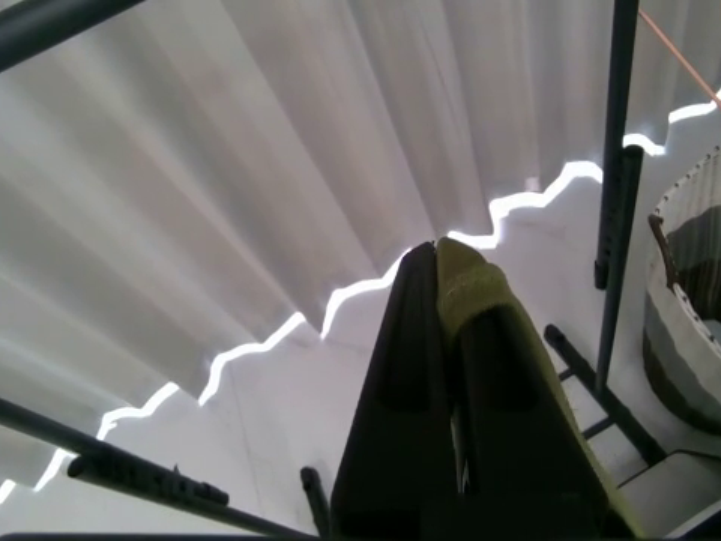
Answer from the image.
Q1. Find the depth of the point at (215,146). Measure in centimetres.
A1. approx. 102.7 centimetres

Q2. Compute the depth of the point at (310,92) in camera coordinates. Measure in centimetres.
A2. approx. 101.3 centimetres

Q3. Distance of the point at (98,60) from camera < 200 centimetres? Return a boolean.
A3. true

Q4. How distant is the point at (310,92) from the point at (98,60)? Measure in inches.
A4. approx. 14.9 inches

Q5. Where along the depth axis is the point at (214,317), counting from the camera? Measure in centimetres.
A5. approx. 138.1 centimetres

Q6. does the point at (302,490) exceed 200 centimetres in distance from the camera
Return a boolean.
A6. false

